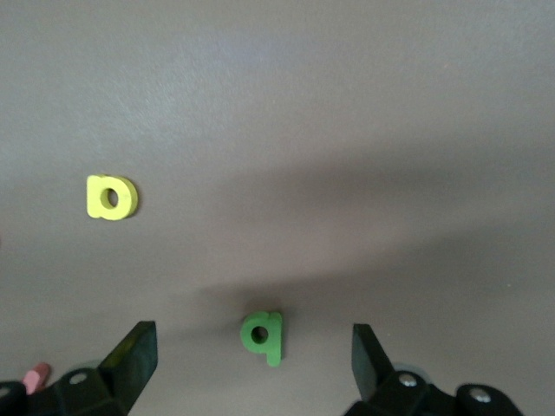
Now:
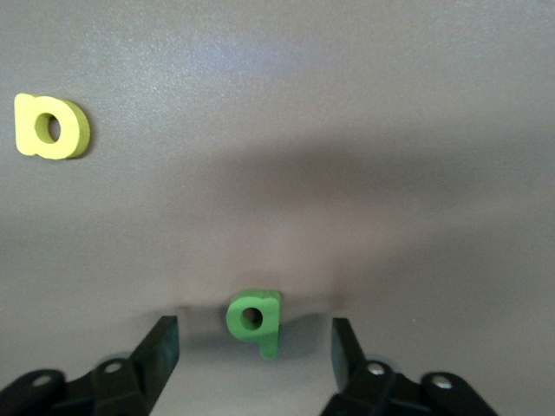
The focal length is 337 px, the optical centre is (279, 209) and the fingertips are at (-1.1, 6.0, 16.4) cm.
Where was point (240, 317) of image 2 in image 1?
[251, 334]
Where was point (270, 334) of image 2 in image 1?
[274, 345]
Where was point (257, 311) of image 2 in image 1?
[264, 329]
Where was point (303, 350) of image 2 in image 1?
[304, 356]
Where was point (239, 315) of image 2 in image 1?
[250, 333]
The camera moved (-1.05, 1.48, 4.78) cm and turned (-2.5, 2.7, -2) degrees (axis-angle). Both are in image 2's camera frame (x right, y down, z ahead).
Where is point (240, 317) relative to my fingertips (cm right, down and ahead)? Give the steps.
In image 1: (251, 334)
Lens distortion: small
Corrected for the turn = (251, 334) rotated by (2.5, -2.7, 2) degrees = (231, 317)
Parallax in x = 231 - 240 = -9 px, too small to triangulate
Depth ≈ 15.2 cm
Right of the camera = (x - centre x) * depth / focal length = (240 - 279) * 15.2 / 337 = -1.8 cm
Down from the camera = (y - centre y) * depth / focal length = (317 - 209) * 15.2 / 337 = 4.9 cm
From the fingertips = (right, down, depth) - fingertips = (-1.8, 4.9, 15.2) - (-1.1, 6.0, 16.4) = (-0.7, -1.1, -1.2) cm
If I closed now, would that point be between the fingertips? maybe
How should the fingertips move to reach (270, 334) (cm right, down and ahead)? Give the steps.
In image 1: (274, 345)
Lens distortion: small
Corrected for the turn = (274, 345) rotated by (2.5, -2.7, 2) degrees = (254, 328)
Parallax in x = 254 - 270 = -16 px
Pixels from centre = 254 - 279 = -25 px
Depth = (focal length * move right - pixels from centre * move ahead) / parallax = (337 * (-1.05) - (-25) * 4.78) / (-16) = (-353.85 - (-119.5)) / (-16) = -234.35 / (-16) = 14.6 cm
Right of the camera = (x - centre x) * depth / focal length = (270 - 279) * 14.6 / 337 = -0.4 cm
Down from the camera = (y - centre y) * depth / focal length = (334 - 209) * 14.6 / 337 = 5.4 cm
From the fingertips = (right, down, depth) - fingertips = (-0.4, 5.4, 14.6) - (-1.1, 6.0, 16.4) = (0.7, -0.6, -1.8) cm
If I closed now, would that point be between the fingertips? yes
